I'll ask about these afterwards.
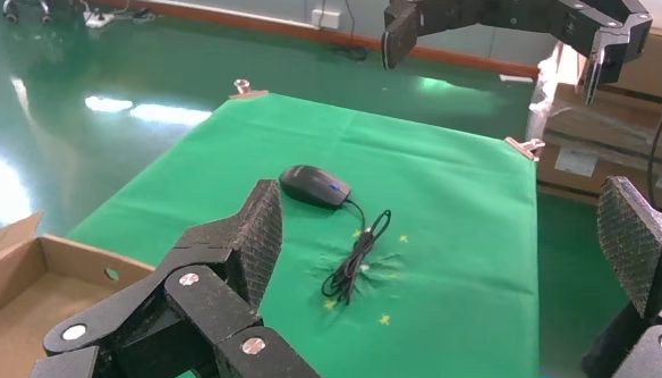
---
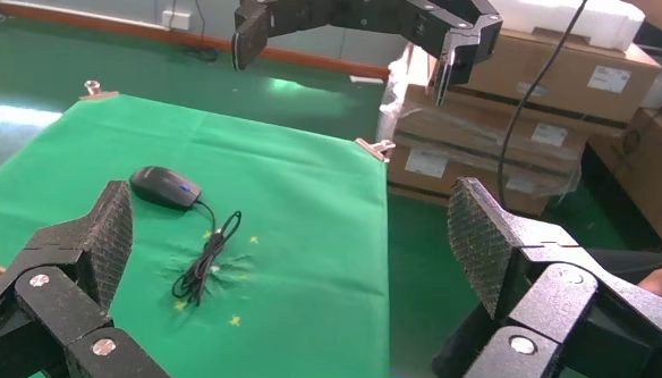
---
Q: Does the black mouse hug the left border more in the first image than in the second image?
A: no
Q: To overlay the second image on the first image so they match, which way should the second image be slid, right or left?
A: right
